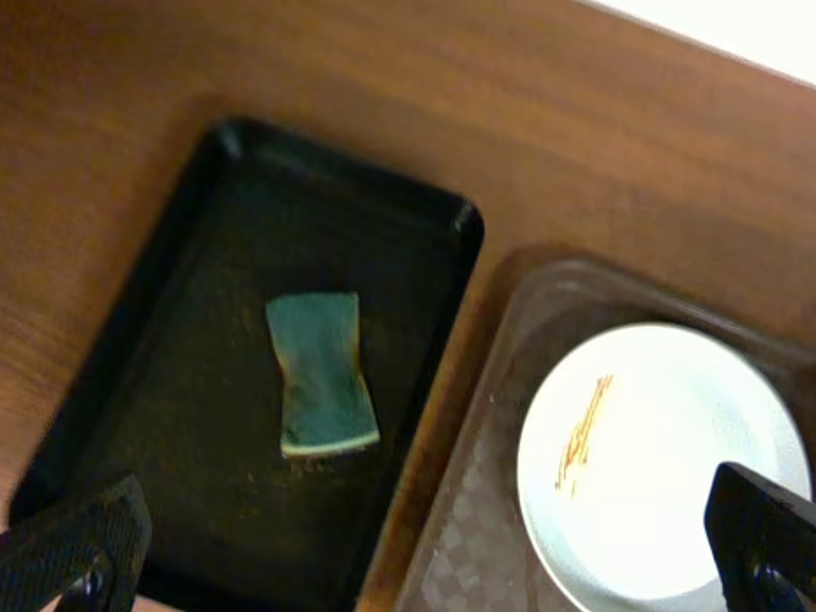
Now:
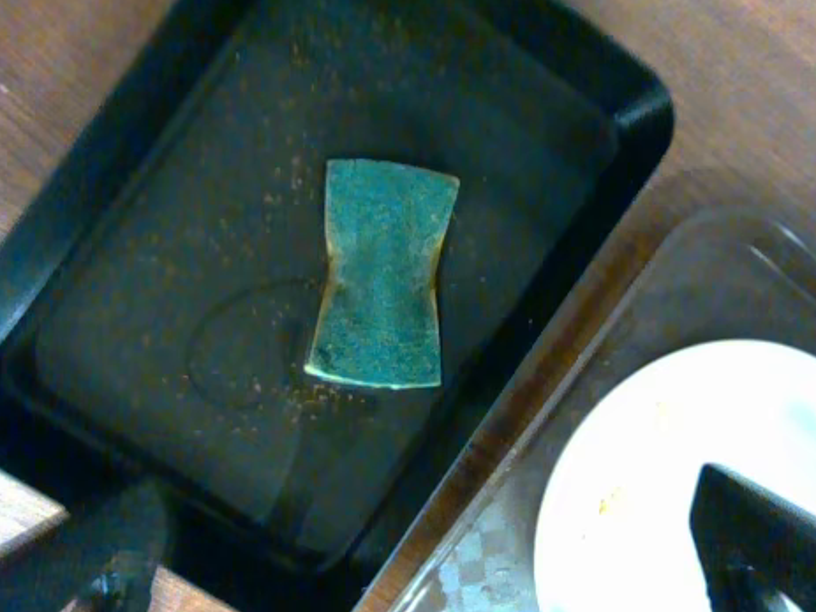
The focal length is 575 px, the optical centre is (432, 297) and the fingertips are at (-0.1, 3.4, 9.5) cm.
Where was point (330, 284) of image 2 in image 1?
[286, 386]
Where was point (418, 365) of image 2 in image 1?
[358, 423]
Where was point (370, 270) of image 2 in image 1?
[310, 367]
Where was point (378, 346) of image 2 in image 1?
[326, 417]
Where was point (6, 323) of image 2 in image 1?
[60, 475]
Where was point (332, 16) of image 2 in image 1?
[253, 212]
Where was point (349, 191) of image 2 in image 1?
[284, 320]
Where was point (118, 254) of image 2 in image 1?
[135, 406]
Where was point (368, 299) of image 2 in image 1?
[313, 386]
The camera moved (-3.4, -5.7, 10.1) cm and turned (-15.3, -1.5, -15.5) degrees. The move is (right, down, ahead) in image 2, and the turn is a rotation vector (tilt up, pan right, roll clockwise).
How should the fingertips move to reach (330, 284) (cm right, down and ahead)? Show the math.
Same point in image 1: (286, 386)
Lens distortion: small
Without the rotation = (286, 386) rotated by (15.3, 1.5, 15.5) degrees = (304, 193)
Disparity in y = 193 − 284 = -91 px
Pixels from centre = 193 − 297 = -104 px
Depth = (focal length × move down − pixels from centre × move ahead) ÷ disparity = (575 × (-5.7) − (-104) × 10.1) ÷ (-91) = (-3277.5 − (-1050.4)) ÷ (-91) = -2227.1 ÷ (-91) = 24.5 cm
Right of the camera = (x − centre x) × depth ÷ focal length = (330 − 432) × 24.5 ÷ 575 = -4.3 cm
Down from the camera = (y − centre y) × depth ÷ focal length = (284 − 297) × 24.5 ÷ 575 = -0.6 cm
From the fingertips = (right, down, depth) − fingertips = (-4.3, -0.6, 24.5) − (-0.1, 3.4, 9.5) = (-4.2, -4.0, 15.0) cm
Would the fingertips close on that exact spot? no
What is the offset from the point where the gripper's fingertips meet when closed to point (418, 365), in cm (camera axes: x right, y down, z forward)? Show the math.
Same point in image 1: (358, 423)
Lens distortion: small
Without the rotation = (358, 423) rotated by (15.3, 1.5, 15.5) degrees = (364, 247)
Disparity in y = 247 − 365 = -118 px
Pixels from centre = 247 − 297 = -50 px
Depth = (focal length × move down − pixels from centre × move ahead) ÷ disparity = (575 × (-5.7) − (-50) × 10.1) ÷ (-118) = (-3277.5 − (-505)) ÷ (-118) = -2772.5 ÷ (-118) = 23.5 cm
Right of the camera = (x − centre x) × depth ÷ focal length = (418 − 432) × 23.5 ÷ 575 = -0.6 cm
Down from the camera = (y − centre y) × depth ÷ focal length = (365 − 297) × 23.5 ÷ 575 = 2.8 cm
From the fingertips = (right, down, depth) − fingertips = (-0.6, 2.8, 23.5) − (-0.1, 3.4, 9.5) = (-0.5, -0.6, 14.0) cm
Would the fingertips close on that exact spot? no
